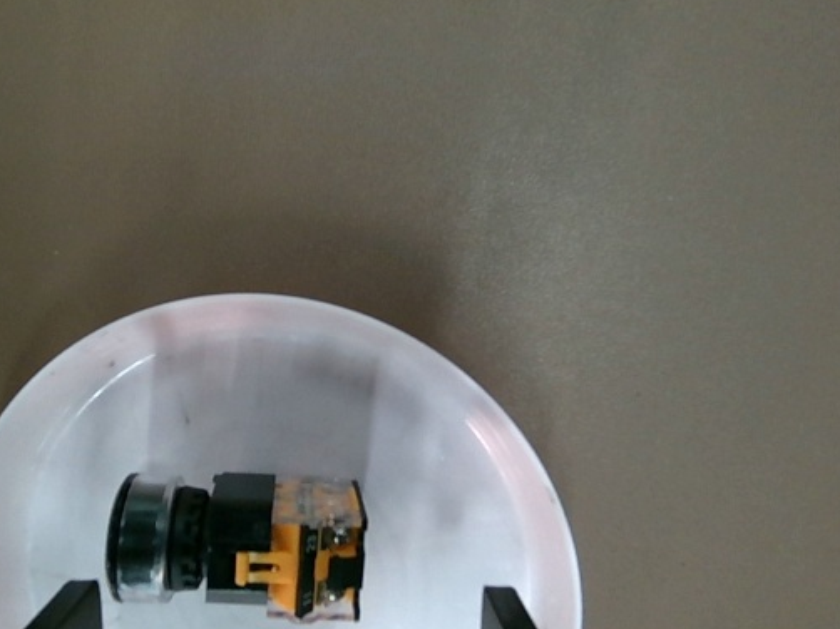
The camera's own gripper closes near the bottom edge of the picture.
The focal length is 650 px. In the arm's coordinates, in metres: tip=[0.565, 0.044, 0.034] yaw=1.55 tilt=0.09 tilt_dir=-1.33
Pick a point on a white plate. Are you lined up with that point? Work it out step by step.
White plate: at (193, 388)
Going straight down, the gripper lands at: (298, 598)
Gap right in the picture ≈ -0.035 m
Gap up in the picture ≈ 0.048 m
Picture right, in the arm's axes = (cos(yaw), sin(yaw)) = (cos(1.55), sin(1.55)) = (0.021, 1.000)
Picture up, in the arm's axes = (-sin(yaw), cos(yaw)) = (-1.000, 0.021)
Move = gap right × picture right + gap up × picture up = -0.035 × (0.021, 1.000) + 0.048 × (-1.000, 0.021) = (-0.049, -0.034) m
Goal = tip + move = (0.565, 0.044) + (-0.049, -0.034) = (0.516, 0.010) m
Length of the move = √((-0.049)² + (-0.034)²) = 0.060 m
Lined up (within 0.02 m)? 0.060 ≥ 0.02, so no
